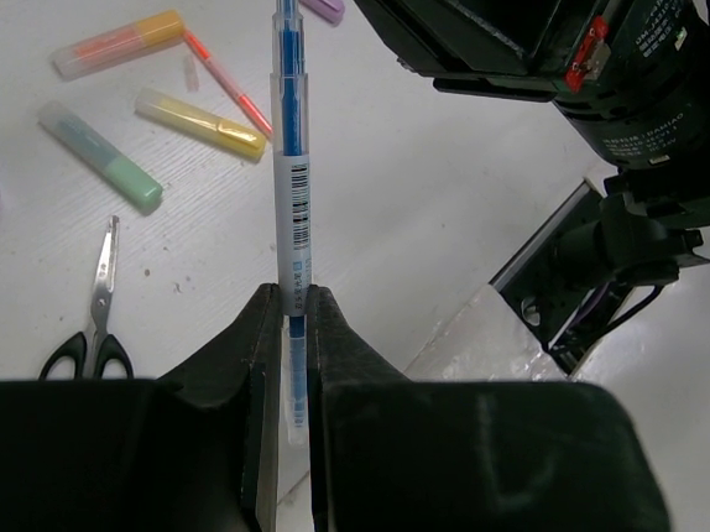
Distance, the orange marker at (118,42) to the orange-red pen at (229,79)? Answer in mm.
101 millimeters
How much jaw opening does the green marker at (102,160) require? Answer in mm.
24 millimeters
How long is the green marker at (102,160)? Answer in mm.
124 millimeters
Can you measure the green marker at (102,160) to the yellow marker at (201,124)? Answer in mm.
89 millimeters
